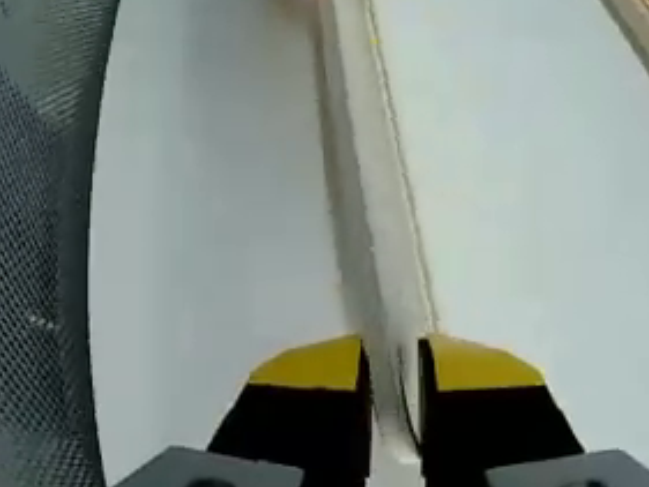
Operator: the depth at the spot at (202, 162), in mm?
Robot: 196 millimeters, roughly.
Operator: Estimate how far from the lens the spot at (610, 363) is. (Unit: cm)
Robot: Roughly 14.8 centimeters.
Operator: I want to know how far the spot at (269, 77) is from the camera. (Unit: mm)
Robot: 209 millimeters, roughly.
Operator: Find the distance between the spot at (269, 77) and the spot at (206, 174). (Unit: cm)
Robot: 5.4 centimeters
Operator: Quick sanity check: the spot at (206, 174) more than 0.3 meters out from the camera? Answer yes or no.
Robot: no
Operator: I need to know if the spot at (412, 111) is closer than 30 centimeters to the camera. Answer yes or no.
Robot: yes
